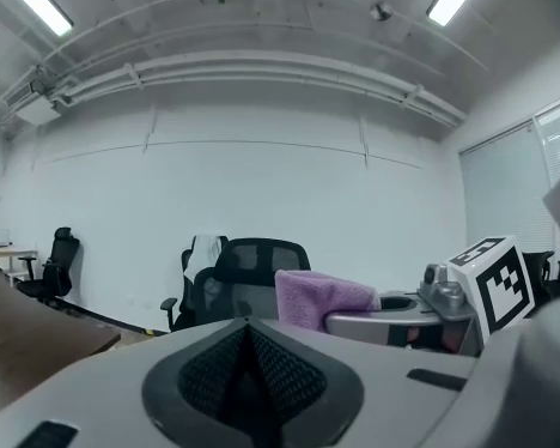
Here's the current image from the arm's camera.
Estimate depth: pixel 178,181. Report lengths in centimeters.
Its depth is about 163.0 centimeters.
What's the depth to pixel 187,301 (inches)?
It's 52.5 inches away.
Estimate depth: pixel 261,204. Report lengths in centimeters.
172.4 centimeters from the camera.
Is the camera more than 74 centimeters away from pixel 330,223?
yep
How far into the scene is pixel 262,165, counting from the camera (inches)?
The camera is 69.8 inches from pixel 262,165.
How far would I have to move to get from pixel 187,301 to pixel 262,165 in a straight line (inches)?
Roughly 57.4 inches in a straight line.
